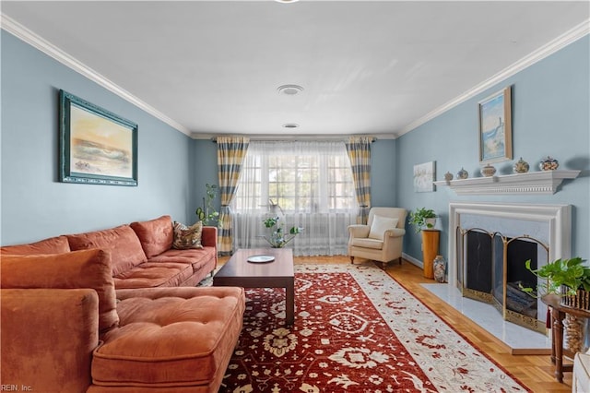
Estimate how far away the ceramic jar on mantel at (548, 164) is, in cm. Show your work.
Opposite edges: (538, 164), (559, 163)
Real size ≈ 16.6 cm
Size in pixels = sqrt((559 - 538)^2 + (164 - 163)^2) = 21 px
Focal length ≈ 290 px
Depth = focal length * real size / size in pixels = 290 * 16.6 / 21 = 229.2 cm
